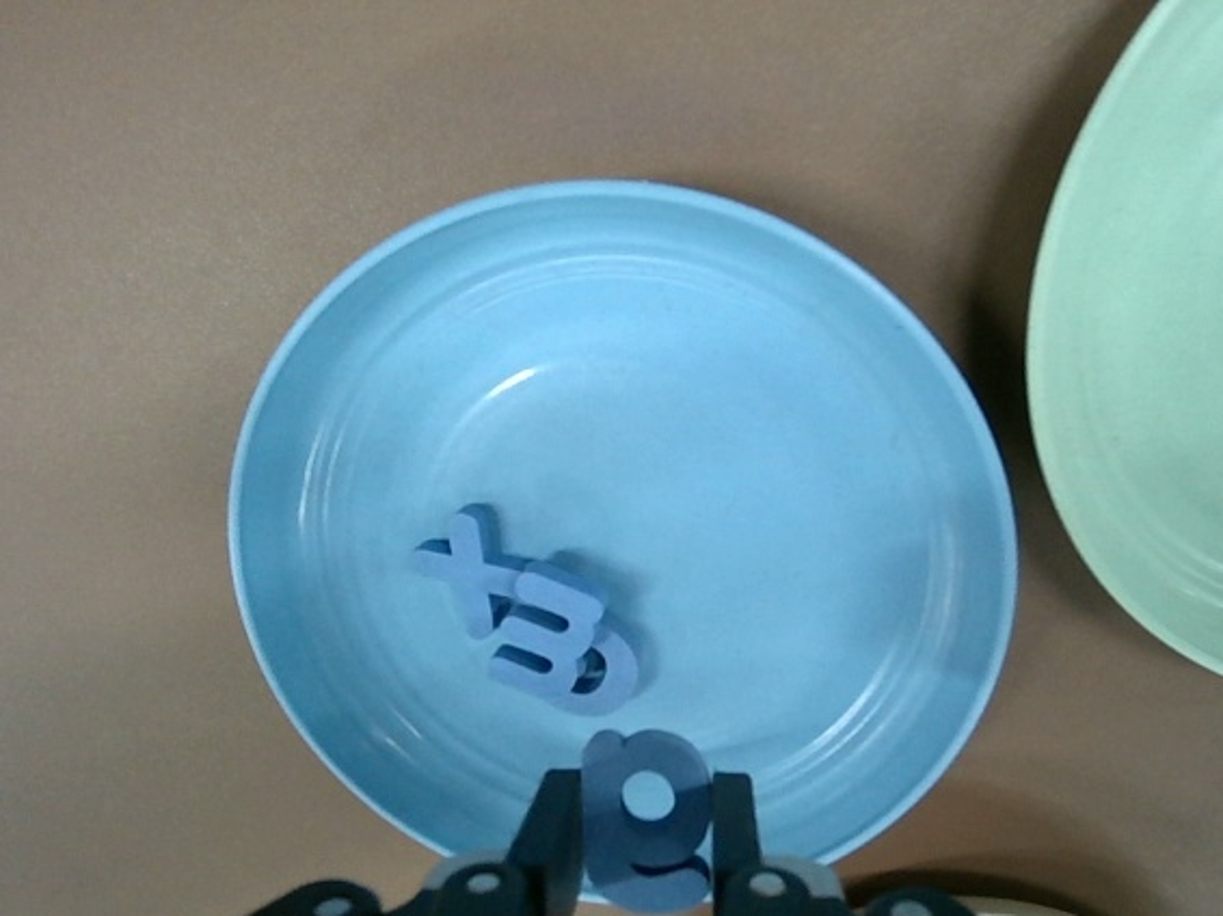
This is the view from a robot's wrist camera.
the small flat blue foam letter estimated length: 31 millimetres
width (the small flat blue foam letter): 22 millimetres
